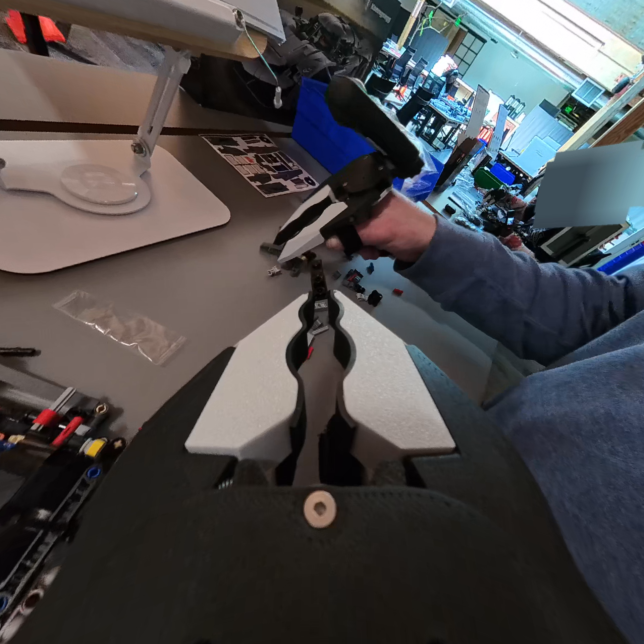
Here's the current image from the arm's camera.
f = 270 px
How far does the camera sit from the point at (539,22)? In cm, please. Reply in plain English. The distance between the lens and the point at (539,22) is 447.2 cm.
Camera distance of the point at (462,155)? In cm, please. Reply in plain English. Seen from the camera, the point at (462,155) lies at a depth of 163.9 cm.
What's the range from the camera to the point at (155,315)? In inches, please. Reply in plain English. Seen from the camera, the point at (155,315) lies at a depth of 9.3 in.
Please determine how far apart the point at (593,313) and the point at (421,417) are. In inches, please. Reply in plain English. The estimated distance from the point at (421,417) to the point at (593,313) is 15.4 in.
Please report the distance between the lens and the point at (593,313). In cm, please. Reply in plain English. The point at (593,313) is at a depth of 32.2 cm.
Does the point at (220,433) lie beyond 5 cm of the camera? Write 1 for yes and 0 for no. 1
